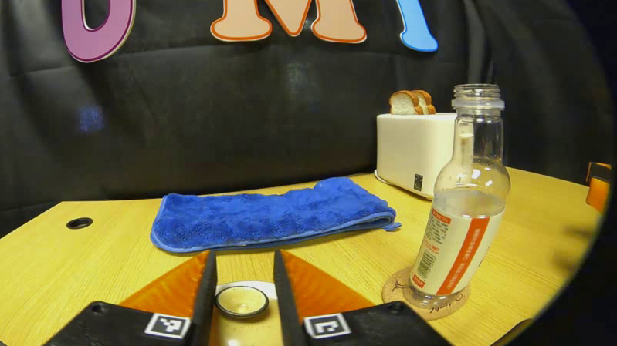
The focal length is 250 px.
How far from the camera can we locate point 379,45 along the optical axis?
1.581 feet

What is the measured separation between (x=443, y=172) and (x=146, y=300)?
0.20 metres

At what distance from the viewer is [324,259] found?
0.27m

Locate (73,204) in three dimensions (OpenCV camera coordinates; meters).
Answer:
(-0.512, 0.103, 0.364)

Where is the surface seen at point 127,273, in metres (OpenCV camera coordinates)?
(-0.193, 0.142, 0.205)

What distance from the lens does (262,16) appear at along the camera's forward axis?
0.36 metres

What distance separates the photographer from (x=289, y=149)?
502 millimetres

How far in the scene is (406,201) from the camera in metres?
0.43

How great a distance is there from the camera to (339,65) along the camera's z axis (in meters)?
0.46

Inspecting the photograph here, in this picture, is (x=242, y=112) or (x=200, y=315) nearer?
(x=200, y=315)

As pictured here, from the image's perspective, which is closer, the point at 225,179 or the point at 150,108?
the point at 150,108

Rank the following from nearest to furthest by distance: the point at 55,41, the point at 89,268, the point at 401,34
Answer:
the point at 89,268
the point at 55,41
the point at 401,34

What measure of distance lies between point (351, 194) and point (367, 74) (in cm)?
30.6

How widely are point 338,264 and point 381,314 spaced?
19.5 cm

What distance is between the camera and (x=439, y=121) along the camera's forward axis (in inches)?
14.01

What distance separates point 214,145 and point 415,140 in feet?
1.24

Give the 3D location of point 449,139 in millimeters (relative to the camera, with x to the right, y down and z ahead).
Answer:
(235, -52, 353)

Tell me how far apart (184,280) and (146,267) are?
188mm

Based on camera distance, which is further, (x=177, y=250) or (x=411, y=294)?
(x=177, y=250)

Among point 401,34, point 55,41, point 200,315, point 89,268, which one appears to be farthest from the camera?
point 401,34

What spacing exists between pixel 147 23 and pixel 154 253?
17.57 inches

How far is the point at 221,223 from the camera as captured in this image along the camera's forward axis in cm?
28.2

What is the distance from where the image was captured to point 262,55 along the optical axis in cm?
40.1
